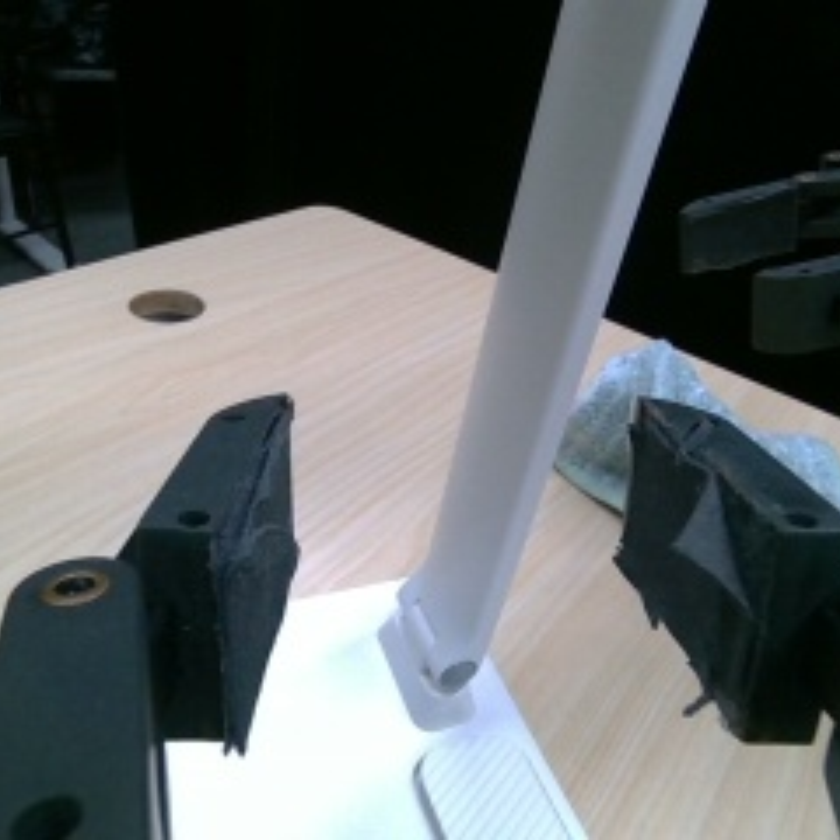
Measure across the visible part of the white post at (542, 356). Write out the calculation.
Real size ≈ 2.8 cm
Opposite edges: (484, 338), (584, 370)
Size in pixels = √((584 - 484)² + (370 - 338)²) = 105 px
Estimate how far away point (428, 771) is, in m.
0.242
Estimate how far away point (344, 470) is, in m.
0.390
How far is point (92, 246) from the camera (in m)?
2.002
